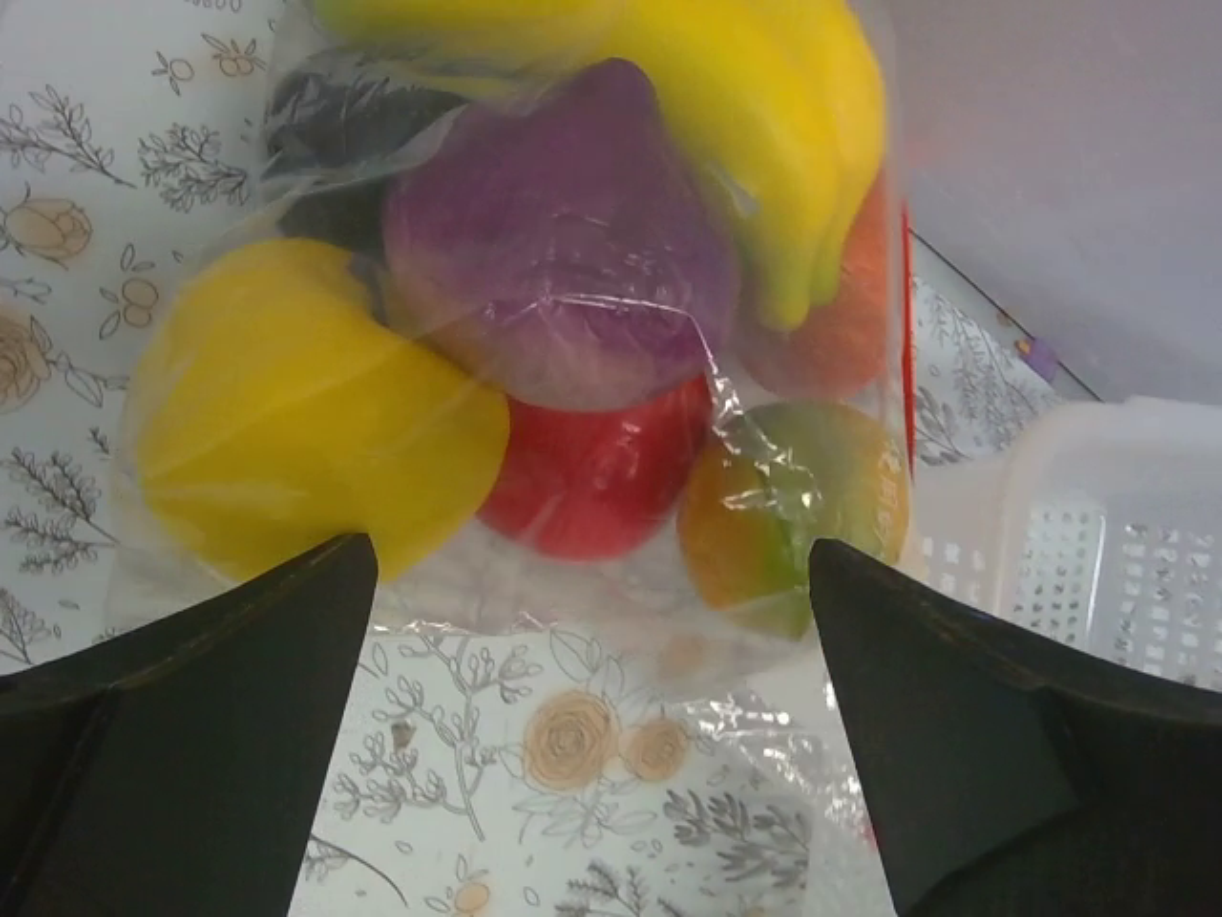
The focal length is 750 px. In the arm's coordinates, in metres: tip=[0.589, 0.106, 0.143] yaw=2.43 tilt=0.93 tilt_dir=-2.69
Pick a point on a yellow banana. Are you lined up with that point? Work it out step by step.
Yellow banana: at (745, 109)
Spot straight below the gripper: (432, 504)
Error right in the image ~ 0.042 m
Error up in the image ~ 0.097 m
Image right, in the arm's axes = (cos(yaw), sin(yaw)) = (cos(2.43), sin(2.43)) = (-0.757, 0.653)
Image up, in the arm's axes = (-sin(yaw), cos(yaw)) = (-0.653, -0.757)
Move = error right * image right + error up * image up = 0.042 * (-0.757, 0.653) + 0.097 * (-0.653, -0.757) = (-0.095, -0.046) m
Target = tip + move = (0.589, 0.106) + (-0.095, -0.046) = (0.494, 0.060) m
Distance to move = sqrt((-0.095)**2 + (-0.046)**2) = 0.106 m
Lined up (within 0.02 m)? 0.106 >= 0.02, so no
